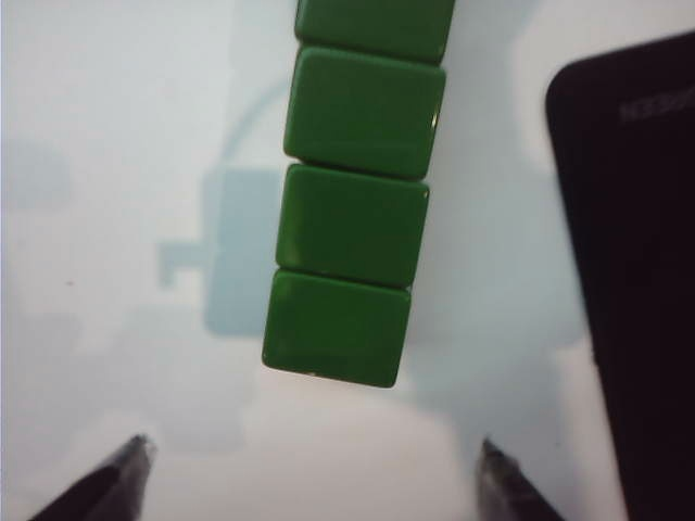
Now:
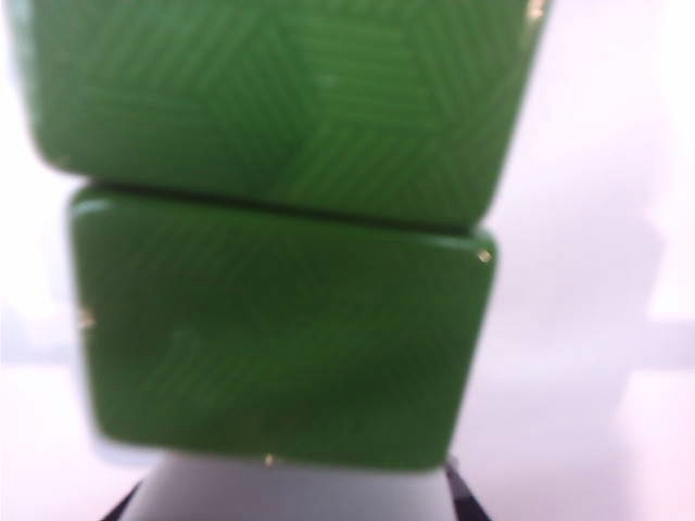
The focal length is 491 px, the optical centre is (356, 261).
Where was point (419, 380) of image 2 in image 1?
[404, 232]
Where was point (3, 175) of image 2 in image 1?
[212, 175]
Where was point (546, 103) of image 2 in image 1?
[470, 149]
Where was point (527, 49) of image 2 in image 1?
[436, 112]
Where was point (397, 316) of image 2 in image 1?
[397, 203]
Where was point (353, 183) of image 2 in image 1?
[383, 152]
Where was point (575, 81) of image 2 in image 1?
[482, 140]
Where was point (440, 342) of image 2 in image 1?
[412, 215]
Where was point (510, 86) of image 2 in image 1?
[432, 122]
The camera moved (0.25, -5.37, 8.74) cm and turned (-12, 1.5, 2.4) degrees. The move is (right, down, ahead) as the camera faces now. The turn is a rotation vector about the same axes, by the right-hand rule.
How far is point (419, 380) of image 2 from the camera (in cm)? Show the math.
In image 1: (404, 232)
Lens distortion: small
With the camera's turn undone = (404, 232) rotated by (12, -1.5, -2.4) degrees = (389, 124)
Parallax in y = 124 − 380 = -256 px
Pixels from centre = 124 − 261 = -137 px
Depth = (focal length × move down − pixels from centre × move ahead) / parallax = (491 × (-5.37) − (-137) × 8.74) / (-256) = (-2636.67 − (-1197.38)) / (-256) = -1439.29 / (-256) = 5.6 cm
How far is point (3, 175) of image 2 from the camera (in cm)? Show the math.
In image 1: (212, 175)
Lens distortion: small
With the camera's turn undone = (212, 175) rotated by (12, -1.5, -2.4) degrees = (183, 69)
Parallax in x = 183 − 3 = 180 px
Pixels from centre = 183 − 356 = -173 px
Depth = (focal length × move right − pixels from centre × move ahead) / parallax = (491 × 0.25 − (-173) × 8.74) / 180 = (122.75 − (-1512.02)) / 180 = 1634.77 / 180 = 9.1 cm
